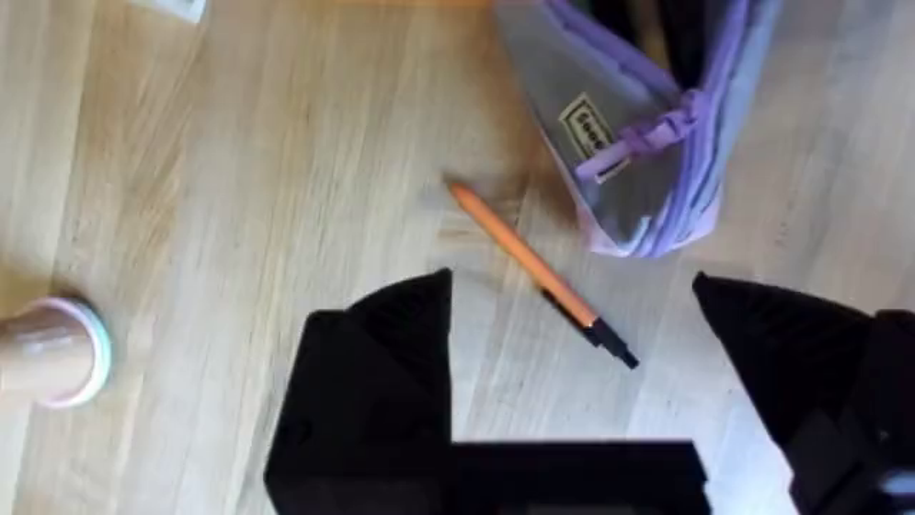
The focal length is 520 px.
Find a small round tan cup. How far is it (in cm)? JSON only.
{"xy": [52, 351], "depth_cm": 34.1}
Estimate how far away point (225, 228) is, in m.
0.351
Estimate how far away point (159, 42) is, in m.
0.353
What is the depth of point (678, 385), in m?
0.298
